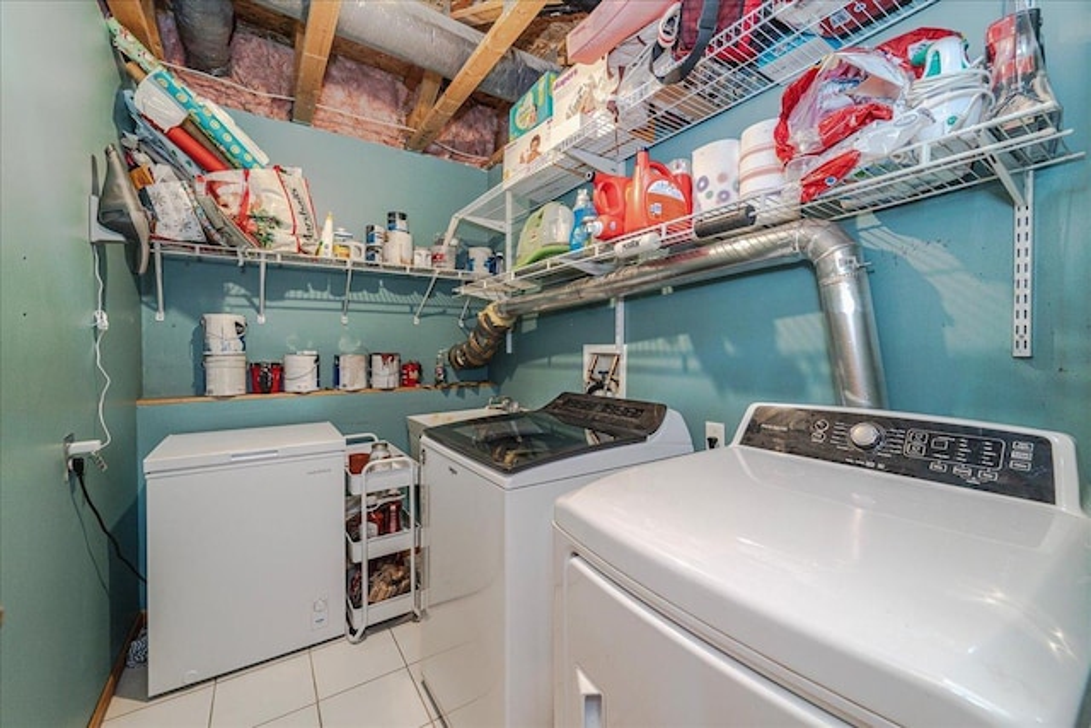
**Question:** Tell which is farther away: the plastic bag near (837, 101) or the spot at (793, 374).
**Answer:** the spot at (793, 374)

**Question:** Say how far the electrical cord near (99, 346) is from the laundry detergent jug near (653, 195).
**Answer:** 1.68 m

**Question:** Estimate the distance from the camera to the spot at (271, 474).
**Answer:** 1.76 m

